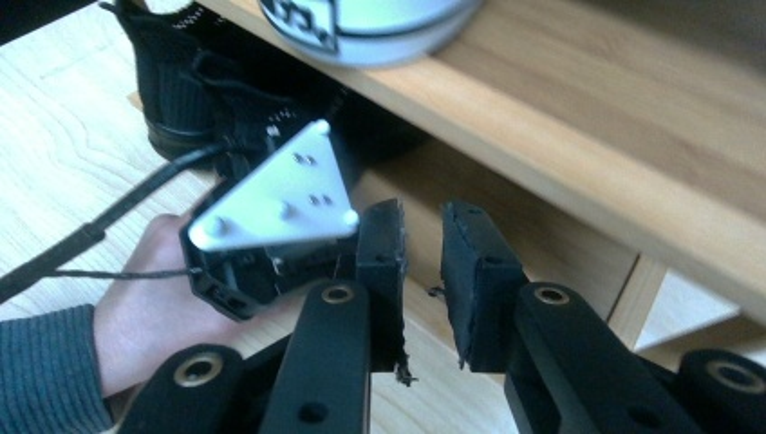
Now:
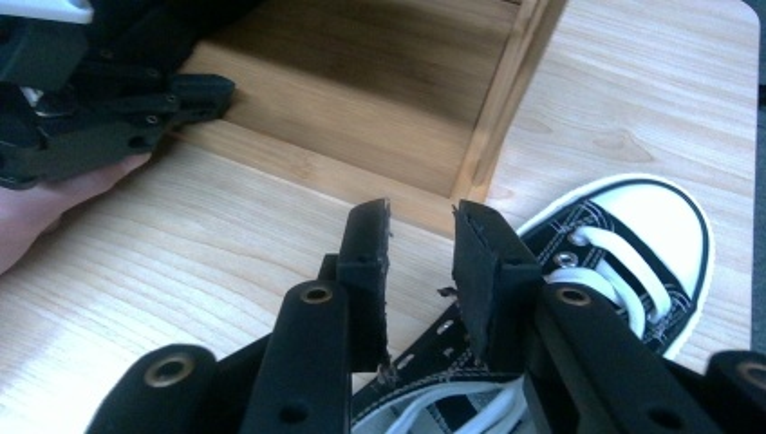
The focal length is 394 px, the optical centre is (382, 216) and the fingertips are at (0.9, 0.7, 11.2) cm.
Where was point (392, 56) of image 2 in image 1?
[536, 227]
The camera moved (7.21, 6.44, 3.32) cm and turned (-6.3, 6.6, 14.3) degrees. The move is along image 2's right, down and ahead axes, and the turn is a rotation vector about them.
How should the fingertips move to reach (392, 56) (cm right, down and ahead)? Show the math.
Match in image 1: (536, 227)
Lens distortion: small
Corrected for the turn = (536, 227) rotated by (6.3, -6.6, -14.3) degrees = (480, 153)
Disparity in y = 153 - 56 = 97 px
Pixels from centre = 153 - 216 = -63 px
Depth = (focal length · move down - pixels from centre · move ahead) / disparity = (394 · 6.44 - (-63) · 3.32) / 97 = (2537.36 - (-209.16)) / 97 = 2746.52 / 97 = 28.3 cm
Right of the camera = (x - centre x) · depth / focal length = (392 - 382) · 28.3 / 394 = 0.7 cm
Down from the camera = (y - centre y) · depth / focal length = (56 - 216) · 28.3 / 394 = -11.5 cm
From the fingertips = (right, down, depth) - fingertips = (0.7, -11.5, 28.3) - (0.9, 0.7, 11.2) = (-0.2, -12.2, 17.1) cm
Would closing now pinch that exact spot? no
